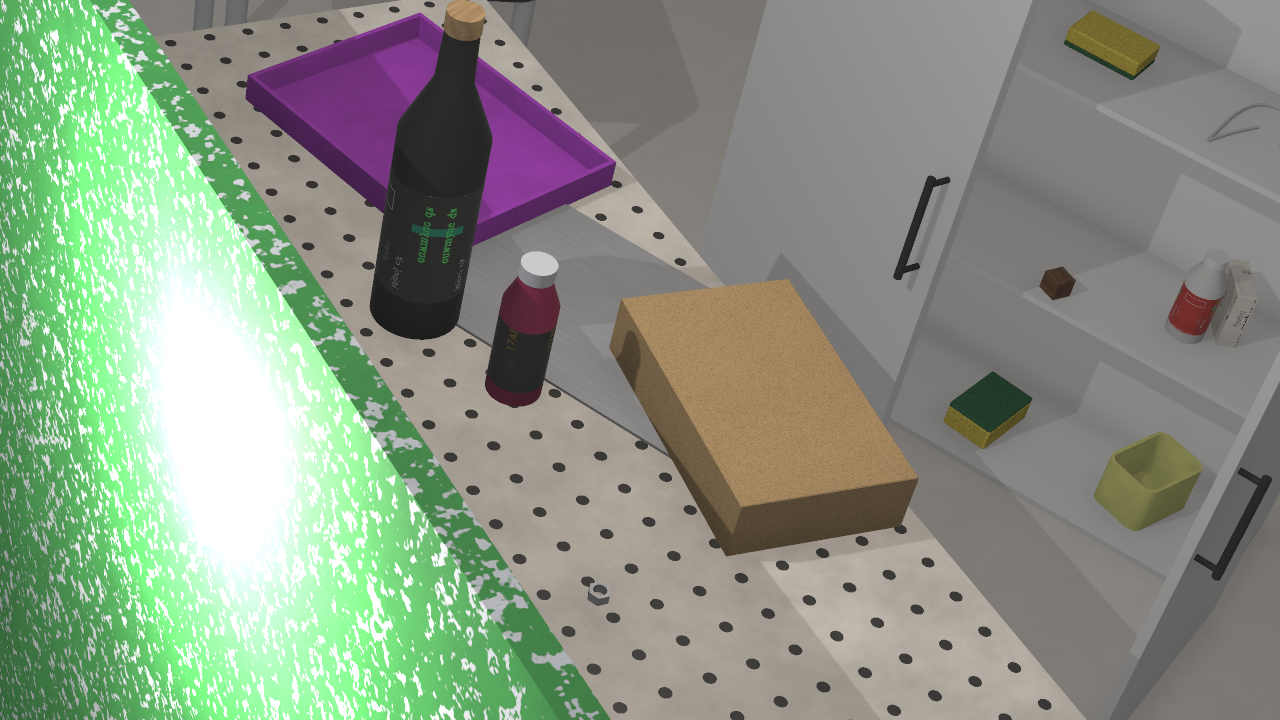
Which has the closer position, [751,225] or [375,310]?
[375,310]

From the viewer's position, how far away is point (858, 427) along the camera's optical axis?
1871 mm

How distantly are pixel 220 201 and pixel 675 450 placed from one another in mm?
789

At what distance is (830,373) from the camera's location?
1915 millimetres

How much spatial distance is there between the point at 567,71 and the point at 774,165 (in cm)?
76.3

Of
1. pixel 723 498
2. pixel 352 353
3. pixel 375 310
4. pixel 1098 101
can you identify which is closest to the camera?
pixel 352 353

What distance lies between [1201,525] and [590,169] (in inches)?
33.67

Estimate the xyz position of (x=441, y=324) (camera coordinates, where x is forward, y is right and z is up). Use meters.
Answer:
(1.931, -0.165, 0.029)

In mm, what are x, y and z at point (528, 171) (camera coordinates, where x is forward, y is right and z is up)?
(2135, -102, 173)

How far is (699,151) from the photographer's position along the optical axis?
3672mm

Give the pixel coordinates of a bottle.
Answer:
[524, 332]

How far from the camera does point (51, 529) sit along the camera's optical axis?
152.9 centimetres

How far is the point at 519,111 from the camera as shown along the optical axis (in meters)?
2.195

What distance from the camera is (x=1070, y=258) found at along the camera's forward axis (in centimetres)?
311.1

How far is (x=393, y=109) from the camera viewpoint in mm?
2166

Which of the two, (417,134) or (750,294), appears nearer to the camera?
(417,134)

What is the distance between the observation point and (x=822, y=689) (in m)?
1.732

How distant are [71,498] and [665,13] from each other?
2.604 meters
